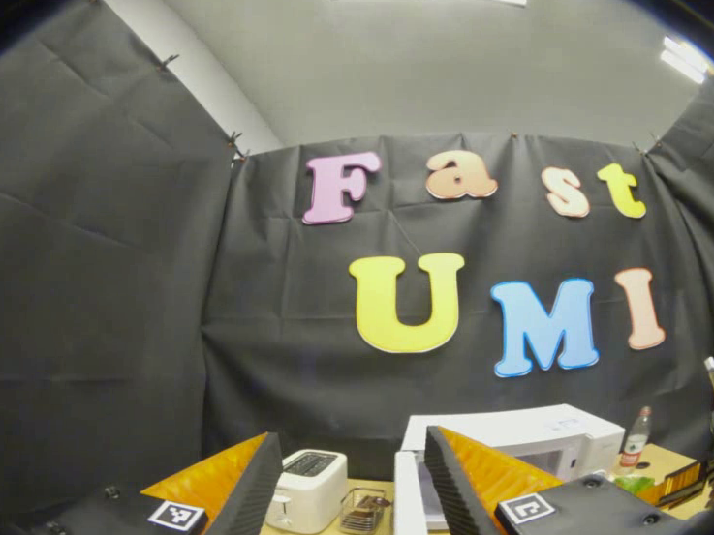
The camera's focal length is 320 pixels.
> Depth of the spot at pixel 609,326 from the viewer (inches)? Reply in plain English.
The depth at the spot at pixel 609,326 is 29.7 in.
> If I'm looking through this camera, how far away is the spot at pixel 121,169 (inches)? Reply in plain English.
Seen from the camera, the spot at pixel 121,169 lies at a depth of 27.1 in.
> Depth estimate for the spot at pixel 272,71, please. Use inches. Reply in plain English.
From the lens, the spot at pixel 272,71 is about 78.0 in away.
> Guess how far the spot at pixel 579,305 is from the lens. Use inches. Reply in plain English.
Along the camera's viewing axis, the spot at pixel 579,305 is 31.7 in out.
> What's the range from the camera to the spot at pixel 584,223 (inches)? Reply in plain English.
The depth at the spot at pixel 584,223 is 36.0 in.
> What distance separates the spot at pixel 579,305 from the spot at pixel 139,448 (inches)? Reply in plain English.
The Euclidean distance from the spot at pixel 579,305 to the spot at pixel 139,448 measures 55.1 in.
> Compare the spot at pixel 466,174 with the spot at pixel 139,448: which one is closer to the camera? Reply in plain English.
Out of the spot at pixel 466,174 and the spot at pixel 139,448, closest to the camera is the spot at pixel 139,448.
